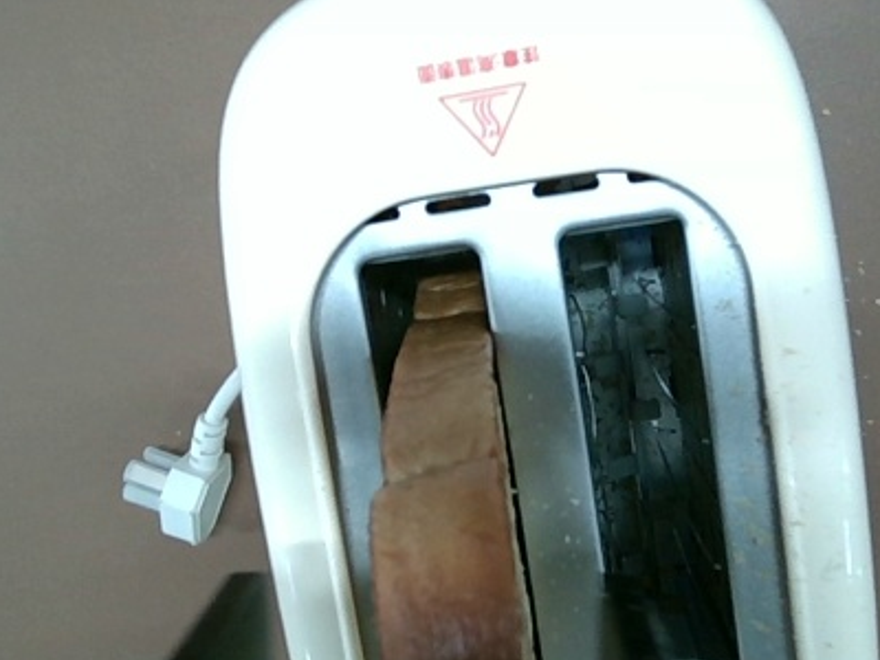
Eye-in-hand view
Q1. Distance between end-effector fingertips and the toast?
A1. 0.06 m

